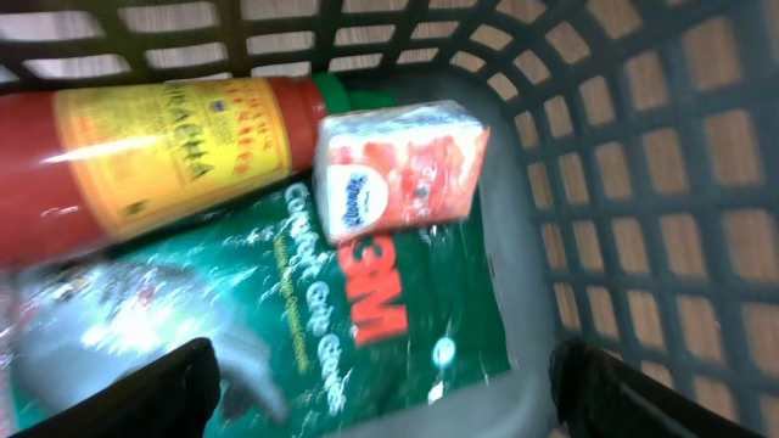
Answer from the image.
**Quick check: if the gripper pushes 10 centimeters straight ahead, do the fingertips go beyond the package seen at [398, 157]?**
Yes

**Does 20 centimeters of forward motion undershoot the green pack, in terms of where the gripper's fingertips end up?**
No

**In the image, to move the package to the green pack, is the direction down or up?**
down

